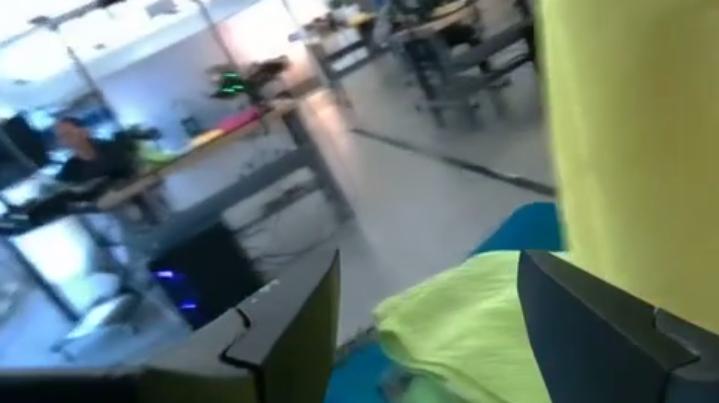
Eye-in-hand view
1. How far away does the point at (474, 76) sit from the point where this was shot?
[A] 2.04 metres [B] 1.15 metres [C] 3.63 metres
C
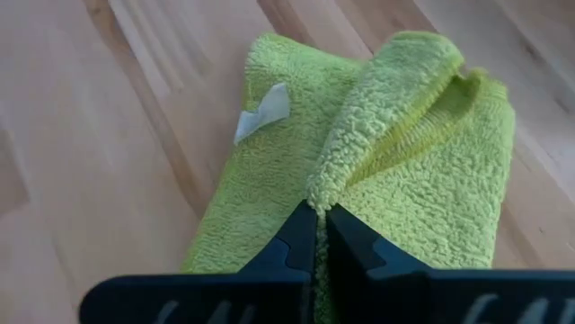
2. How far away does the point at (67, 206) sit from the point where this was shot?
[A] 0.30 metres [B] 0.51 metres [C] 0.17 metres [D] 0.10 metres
C
